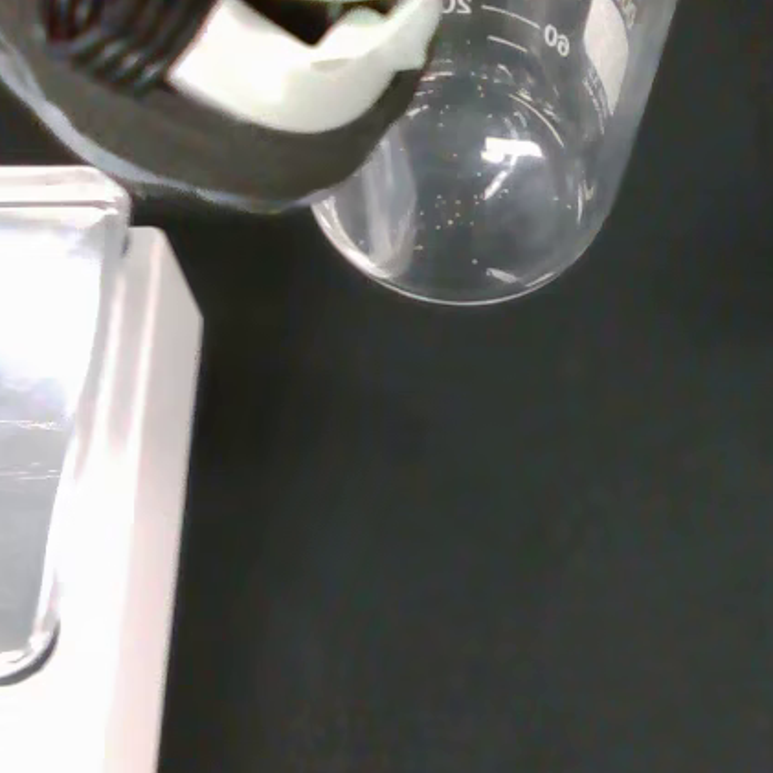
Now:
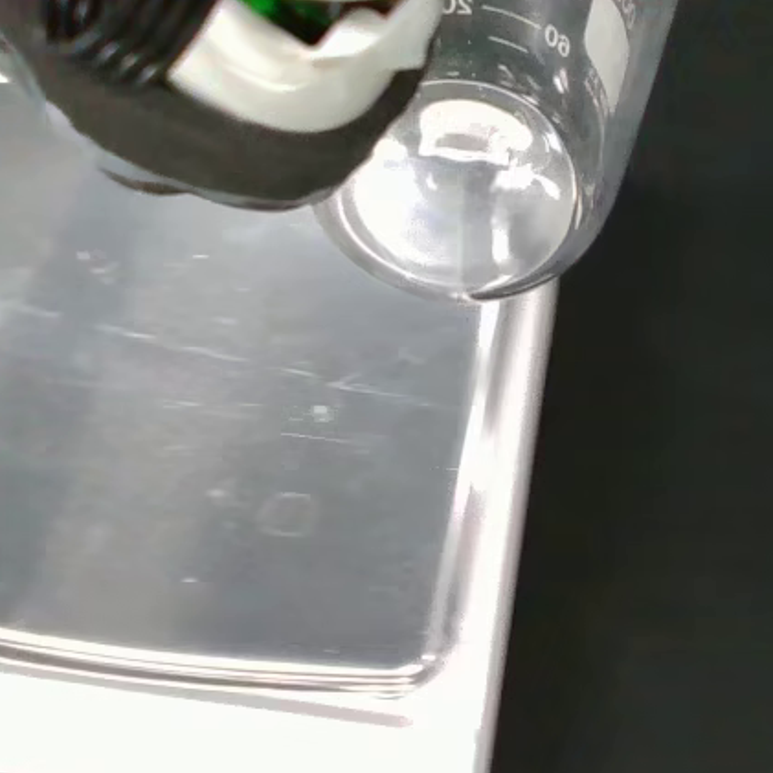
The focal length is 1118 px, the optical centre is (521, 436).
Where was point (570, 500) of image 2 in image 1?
[229, 504]
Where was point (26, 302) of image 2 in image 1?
out of view
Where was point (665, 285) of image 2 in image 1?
[304, 303]
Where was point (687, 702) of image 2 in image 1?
[349, 660]
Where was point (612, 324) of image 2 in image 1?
[258, 344]
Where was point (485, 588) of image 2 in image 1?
[95, 574]
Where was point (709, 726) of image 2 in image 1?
[370, 677]
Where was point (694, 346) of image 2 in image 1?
[335, 352]
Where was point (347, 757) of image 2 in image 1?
out of view
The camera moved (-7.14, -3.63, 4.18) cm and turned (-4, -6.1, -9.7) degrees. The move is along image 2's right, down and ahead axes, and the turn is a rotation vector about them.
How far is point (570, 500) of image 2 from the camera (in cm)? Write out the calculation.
In image 1: (229, 504)
Lens distortion: small
With the camera's turn undone = (229, 504) rotated by (4, 6.1, 9.7) degrees = (352, 386)
Disparity in x = 352 − 570 = -218 px
Pixels from centre = 352 − 521 = -169 px
Depth = (focal length × move right − pixels from centre × move ahead) / disparity = (1118 × (-7.14) − (-169) × 4.18) / (-218) = (-7982.52 − (-706.42)) / (-218) = -7276.1 / (-218) = 33.4 cm
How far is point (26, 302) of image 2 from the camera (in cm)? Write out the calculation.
In image 1: out of view, so can't triangulate
Estimated depth ≈ 28.7 cm
